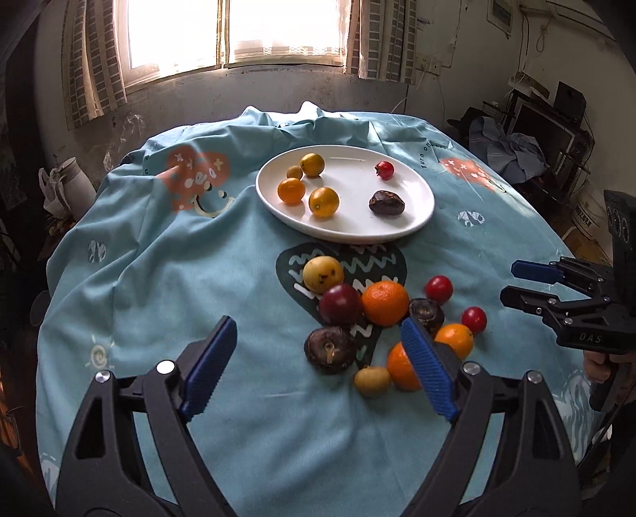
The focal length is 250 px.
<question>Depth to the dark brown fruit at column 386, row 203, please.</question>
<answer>~12.1 inches</answer>
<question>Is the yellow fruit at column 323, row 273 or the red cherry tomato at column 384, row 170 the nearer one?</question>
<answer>The yellow fruit</answer>
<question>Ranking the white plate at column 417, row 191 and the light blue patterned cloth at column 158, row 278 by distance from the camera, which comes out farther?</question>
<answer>The white plate</answer>
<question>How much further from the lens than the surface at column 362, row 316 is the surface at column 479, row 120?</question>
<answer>~26.4 inches</answer>
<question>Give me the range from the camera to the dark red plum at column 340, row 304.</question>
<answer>~8.0 inches</answer>
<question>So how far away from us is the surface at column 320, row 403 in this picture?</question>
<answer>~6.7 inches</answer>
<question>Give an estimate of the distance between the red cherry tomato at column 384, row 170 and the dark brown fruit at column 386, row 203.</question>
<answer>~3.6 inches</answer>
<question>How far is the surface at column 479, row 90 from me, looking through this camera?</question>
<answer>~39.6 inches</answer>
